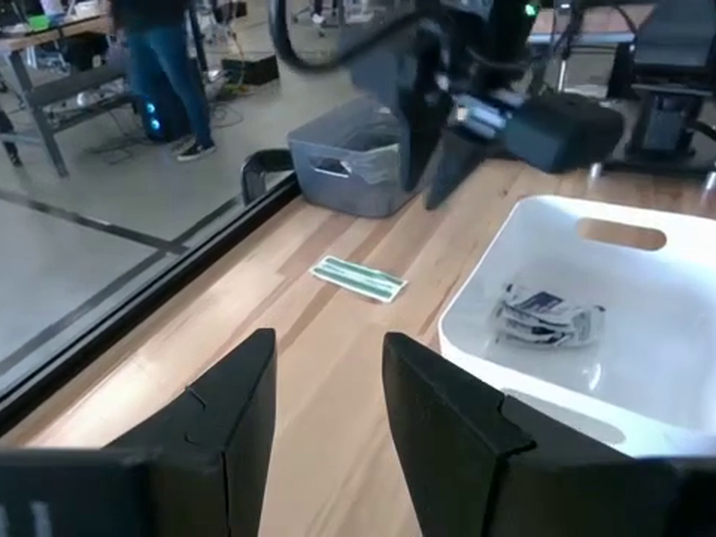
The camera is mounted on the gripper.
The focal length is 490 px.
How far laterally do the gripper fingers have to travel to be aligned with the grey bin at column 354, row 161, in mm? Just about 52 mm to the right.
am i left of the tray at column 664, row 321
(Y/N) Y.
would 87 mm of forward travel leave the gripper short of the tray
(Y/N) Y.
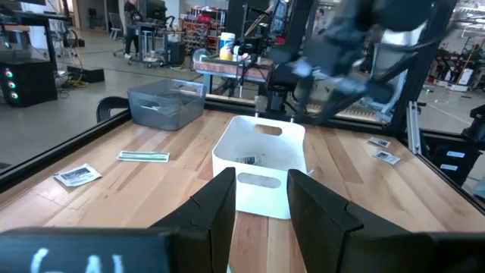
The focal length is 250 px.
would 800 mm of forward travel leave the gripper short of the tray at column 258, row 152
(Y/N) N.
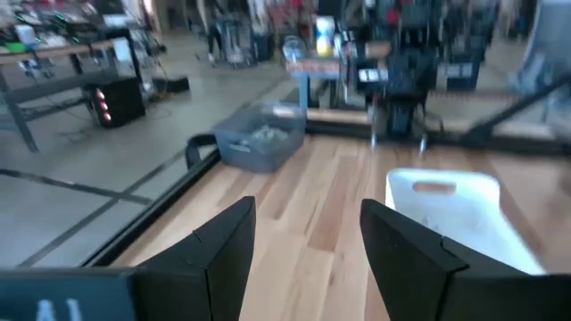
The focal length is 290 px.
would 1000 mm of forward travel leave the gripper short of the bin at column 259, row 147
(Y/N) N.
